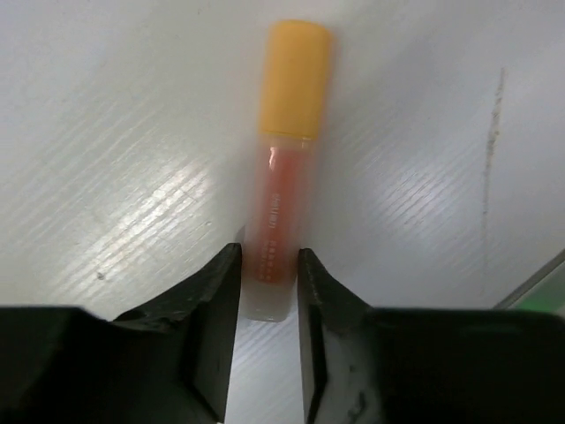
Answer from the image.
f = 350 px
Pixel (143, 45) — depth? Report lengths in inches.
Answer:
5.3
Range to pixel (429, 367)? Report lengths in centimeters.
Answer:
3.2
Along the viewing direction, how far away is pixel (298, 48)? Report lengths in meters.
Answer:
0.124
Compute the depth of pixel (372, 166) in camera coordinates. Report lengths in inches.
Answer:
5.9
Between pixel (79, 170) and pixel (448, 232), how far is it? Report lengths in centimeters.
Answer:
16.2
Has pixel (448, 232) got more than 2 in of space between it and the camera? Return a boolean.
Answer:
true
